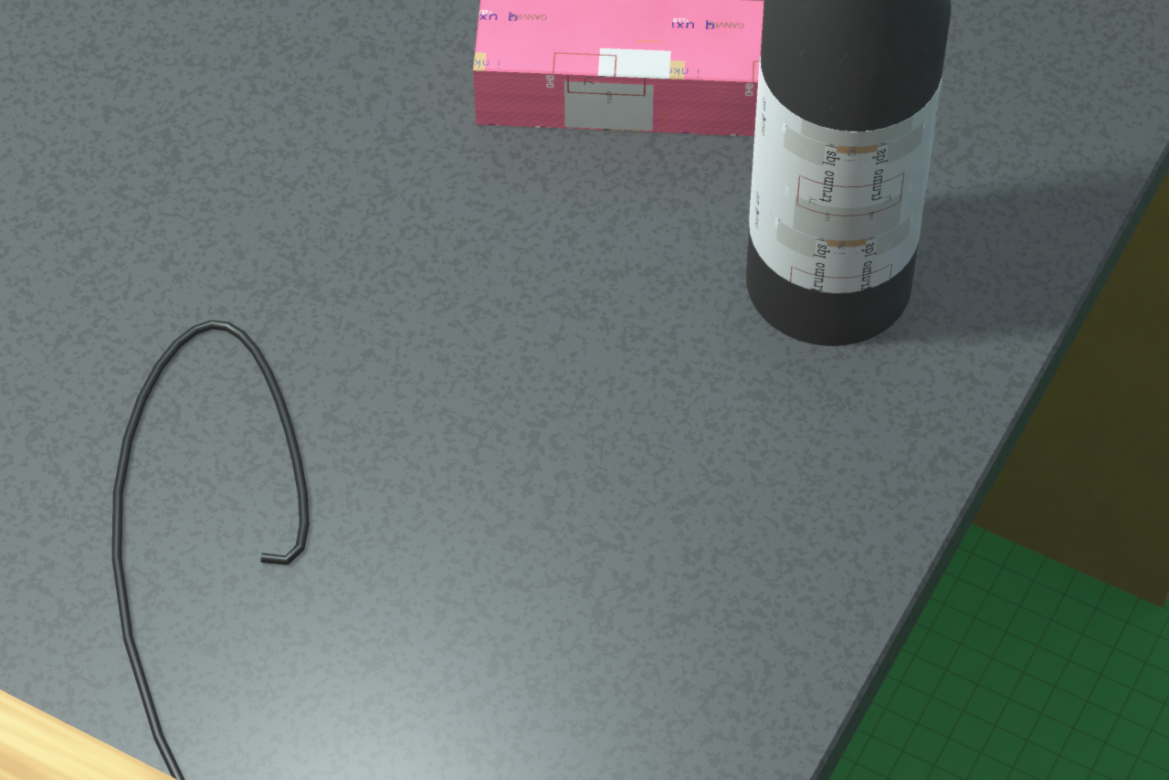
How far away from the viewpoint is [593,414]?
1324mm

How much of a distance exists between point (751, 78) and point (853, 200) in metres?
0.144

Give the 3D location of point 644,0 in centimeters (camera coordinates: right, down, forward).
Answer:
(2.8, -18.4, 141.0)

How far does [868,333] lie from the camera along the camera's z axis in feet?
4.406

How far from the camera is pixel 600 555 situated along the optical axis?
1.282 meters

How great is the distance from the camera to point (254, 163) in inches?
55.40

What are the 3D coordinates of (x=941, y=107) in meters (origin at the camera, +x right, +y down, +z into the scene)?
(0.170, -0.135, 1.425)

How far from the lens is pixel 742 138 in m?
1.414

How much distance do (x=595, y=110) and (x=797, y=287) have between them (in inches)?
6.01

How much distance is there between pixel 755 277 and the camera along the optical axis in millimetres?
1341

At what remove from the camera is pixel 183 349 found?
1.346 meters

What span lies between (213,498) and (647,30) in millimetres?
304

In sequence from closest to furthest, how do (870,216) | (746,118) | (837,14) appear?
(837,14) → (870,216) → (746,118)

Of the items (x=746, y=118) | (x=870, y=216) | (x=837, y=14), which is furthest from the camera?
(x=746, y=118)

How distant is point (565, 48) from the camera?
1393 mm

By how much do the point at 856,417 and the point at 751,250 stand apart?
8.9 cm

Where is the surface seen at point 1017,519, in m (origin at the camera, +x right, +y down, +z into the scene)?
(0.338, 0.101, 2.330)

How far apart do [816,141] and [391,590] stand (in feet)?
0.859

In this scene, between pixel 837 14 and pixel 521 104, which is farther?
pixel 521 104

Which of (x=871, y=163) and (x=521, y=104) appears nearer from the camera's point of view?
(x=871, y=163)

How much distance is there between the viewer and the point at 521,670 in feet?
4.101

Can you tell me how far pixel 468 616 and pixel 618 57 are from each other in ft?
0.942
